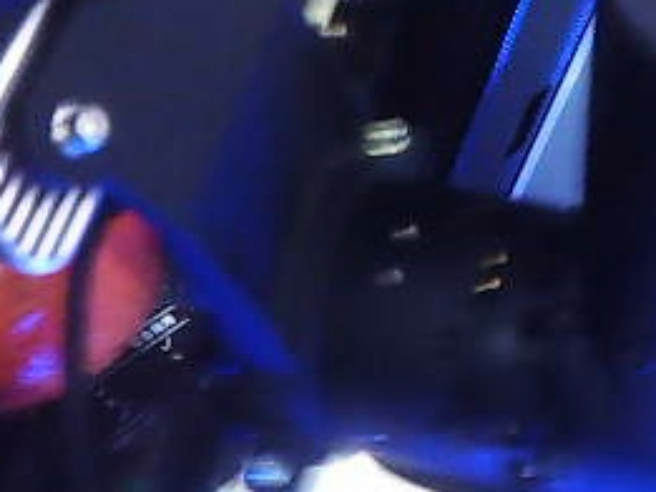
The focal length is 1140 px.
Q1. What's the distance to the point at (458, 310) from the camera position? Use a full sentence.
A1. Measured from the camera, the point at (458, 310) is 201 millimetres away.

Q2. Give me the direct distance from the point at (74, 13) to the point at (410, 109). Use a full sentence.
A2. From the point at (74, 13) to the point at (410, 109) it is 170 millimetres.

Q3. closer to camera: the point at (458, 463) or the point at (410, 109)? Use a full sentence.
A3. Depth-wise, of the point at (458, 463) and the point at (410, 109), the nearer is the point at (458, 463).

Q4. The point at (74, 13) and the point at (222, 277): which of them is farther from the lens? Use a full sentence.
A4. Between the point at (74, 13) and the point at (222, 277), the one lying at greater depth is the point at (222, 277).

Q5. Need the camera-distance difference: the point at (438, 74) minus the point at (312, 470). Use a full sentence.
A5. Measured from the camera, the point at (438, 74) sits behind the point at (312, 470) by 74 millimetres.

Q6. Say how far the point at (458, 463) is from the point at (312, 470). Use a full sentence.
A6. Between the point at (458, 463) and the point at (312, 470), the distance is 33 millimetres.

